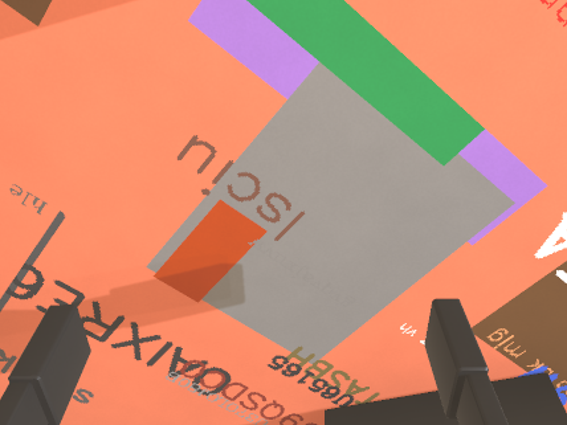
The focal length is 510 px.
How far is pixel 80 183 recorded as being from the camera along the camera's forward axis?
0.535 feet

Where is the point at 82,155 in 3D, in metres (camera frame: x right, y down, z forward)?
(-0.061, -0.017, 0.158)

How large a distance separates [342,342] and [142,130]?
0.108m

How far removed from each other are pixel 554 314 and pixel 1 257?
19.8cm

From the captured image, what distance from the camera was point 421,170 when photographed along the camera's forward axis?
15.4 cm

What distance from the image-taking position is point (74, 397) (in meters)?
0.221

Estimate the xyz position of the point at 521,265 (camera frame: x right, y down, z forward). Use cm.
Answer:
(8.1, 1.8, 17.1)

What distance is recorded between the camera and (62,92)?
147 millimetres

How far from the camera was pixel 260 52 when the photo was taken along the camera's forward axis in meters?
0.137

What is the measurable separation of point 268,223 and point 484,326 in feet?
0.299

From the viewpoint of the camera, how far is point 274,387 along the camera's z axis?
0.693ft

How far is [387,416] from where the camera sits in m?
0.204

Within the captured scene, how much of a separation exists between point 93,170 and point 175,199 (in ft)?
0.087

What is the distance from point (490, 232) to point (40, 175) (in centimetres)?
14.6

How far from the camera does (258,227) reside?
168 millimetres

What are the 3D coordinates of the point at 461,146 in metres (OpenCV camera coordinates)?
(0.053, -0.020, 0.149)

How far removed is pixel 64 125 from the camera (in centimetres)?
15.2
